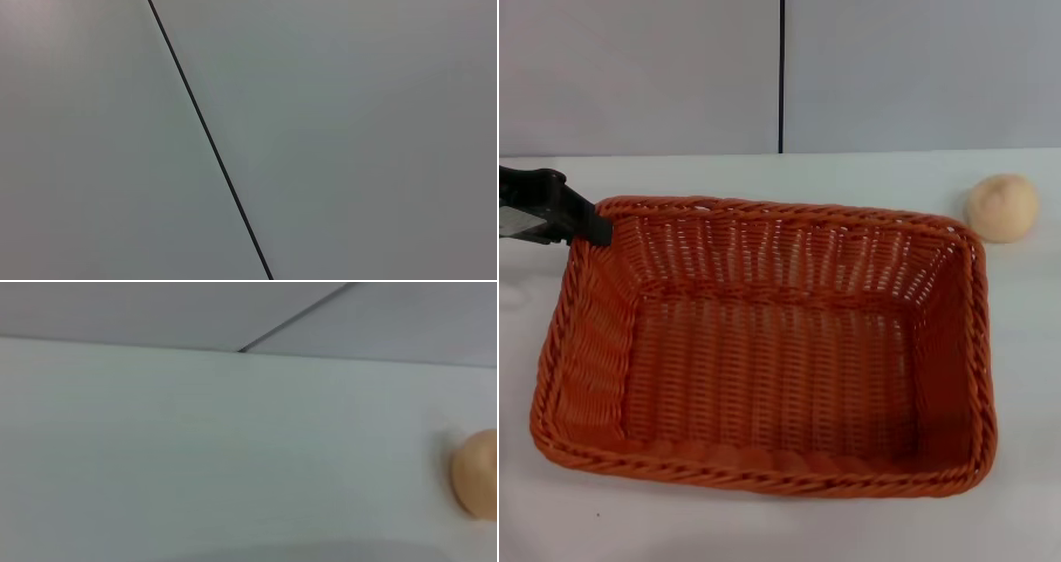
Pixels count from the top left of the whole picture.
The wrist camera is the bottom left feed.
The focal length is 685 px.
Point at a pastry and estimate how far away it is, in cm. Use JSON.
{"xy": [492, 475], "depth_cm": 45.0}
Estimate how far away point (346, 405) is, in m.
0.424
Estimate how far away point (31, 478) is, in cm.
27.6
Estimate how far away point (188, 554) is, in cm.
31.2
